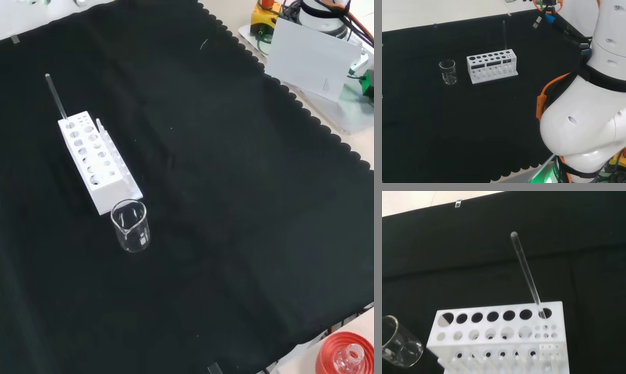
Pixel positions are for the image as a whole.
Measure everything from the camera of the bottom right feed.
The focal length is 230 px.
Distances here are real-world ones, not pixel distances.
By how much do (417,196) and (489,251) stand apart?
2.251 metres

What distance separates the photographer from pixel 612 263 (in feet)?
1.692

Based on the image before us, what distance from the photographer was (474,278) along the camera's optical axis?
586mm

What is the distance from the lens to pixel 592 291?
48.3cm

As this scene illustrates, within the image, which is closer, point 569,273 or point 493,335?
point 493,335

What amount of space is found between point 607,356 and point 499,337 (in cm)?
18.9

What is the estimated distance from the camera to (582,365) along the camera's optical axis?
1.303 ft

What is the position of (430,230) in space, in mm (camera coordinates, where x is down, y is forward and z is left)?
(-175, 776, 248)

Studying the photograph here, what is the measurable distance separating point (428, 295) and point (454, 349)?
189 millimetres

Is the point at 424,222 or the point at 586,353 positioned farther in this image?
the point at 424,222

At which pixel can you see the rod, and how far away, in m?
[527, 274], 0.315 m

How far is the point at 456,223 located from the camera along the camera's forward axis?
2.509 feet

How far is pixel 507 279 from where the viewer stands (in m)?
0.558

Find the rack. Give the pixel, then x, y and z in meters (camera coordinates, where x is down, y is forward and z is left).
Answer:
[496,335], at (0.085, 0.371, 0.013)

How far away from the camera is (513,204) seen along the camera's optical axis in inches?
29.69

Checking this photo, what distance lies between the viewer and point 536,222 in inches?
26.34

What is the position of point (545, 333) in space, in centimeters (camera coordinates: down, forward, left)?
(7.8, 35.4, -6.1)

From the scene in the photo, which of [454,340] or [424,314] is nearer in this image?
[454,340]

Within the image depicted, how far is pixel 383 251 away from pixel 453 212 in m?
0.263
